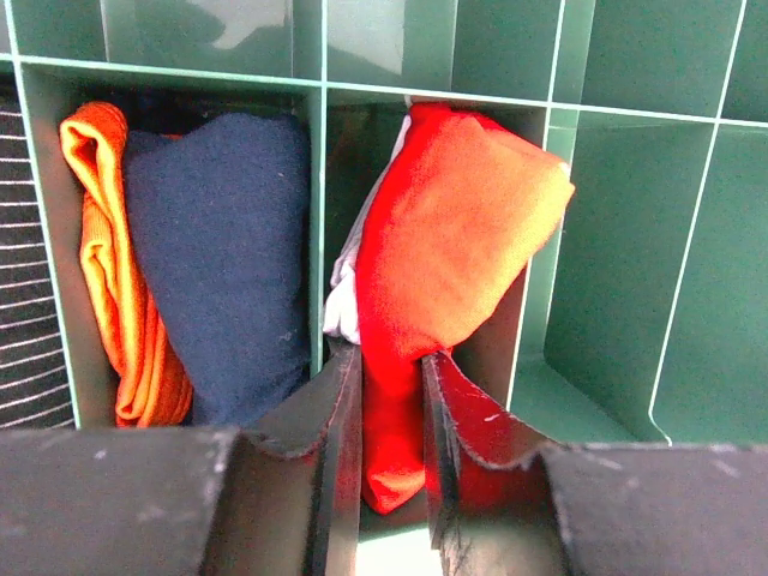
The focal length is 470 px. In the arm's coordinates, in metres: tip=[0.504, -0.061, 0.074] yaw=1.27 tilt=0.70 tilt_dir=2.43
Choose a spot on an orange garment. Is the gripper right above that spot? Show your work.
Orange garment: at (109, 240)
Going straight down, the gripper lands at: (393, 349)
Offset right in the picture ≈ -0.075 m
Offset up in the picture ≈ 0.039 m
Picture right, in the arm's axes = (cos(yaw), sin(yaw)) = (cos(1.27), sin(1.27)) = (0.296, 0.955)
Picture up, in the arm's axes = (-sin(yaw), cos(yaw)) = (-0.955, 0.296)
Move = offset right × picture right + offset up × picture up = -0.075 × (0.296, 0.955) + 0.039 × (-0.955, 0.296) = (-0.059, -0.060) m
Target = tip + move = (0.504, -0.061) + (-0.059, -0.060) = (0.445, -0.121) m
Length of the move = √((-0.059)² + (-0.060)²) = 0.084 m
Lined up (within 0.02 m)? 0.084 ≥ 0.02, so no
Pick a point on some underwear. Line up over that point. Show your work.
Underwear: at (444, 240)
Going straight down, the gripper lands at: (393, 349)
Offset right in the picture ≈ 0.006 m
Offset up in the picture ≈ 0.038 m
Picture right, in the arm's axes = (cos(yaw), sin(yaw)) = (cos(1.27), sin(1.27)) = (0.296, 0.955)
Picture up, in the arm's axes = (-sin(yaw), cos(yaw)) = (-0.955, 0.296)
Move = offset right × picture right + offset up × picture up = 0.006 × (0.296, 0.955) + 0.038 × (-0.955, 0.296) = (-0.035, 0.017) m
Target = tip + move = (0.504, -0.061) + (-0.035, 0.017) = (0.469, -0.044) m
Length of the move = √((-0.035)² + 0.017²) = 0.039 m
Lined up to begin with (within 0.02 m)? 0.039 ≥ 0.02, so no
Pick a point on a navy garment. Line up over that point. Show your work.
Navy garment: at (222, 240)
Going straight down, the gripper lands at: (393, 349)
Offset right in the picture ≈ -0.048 m
Offset up in the picture ≈ 0.039 m
Picture right, in the arm's axes = (cos(yaw), sin(yaw)) = (cos(1.27), sin(1.27)) = (0.296, 0.955)
Picture up, in the arm's axes = (-sin(yaw), cos(yaw)) = (-0.955, 0.296)
Move = offset right × picture right + offset up × picture up = -0.048 × (0.296, 0.955) + 0.039 × (-0.955, 0.296) = (-0.051, -0.034) m
Target = tip + move = (0.504, -0.061) + (-0.051, -0.034) = (0.453, -0.095) m
Length of the move = √((-0.051)² + (-0.034)²) = 0.061 m
Lined up to begin with (within 0.02 m)? 0.061 ≥ 0.02, so no
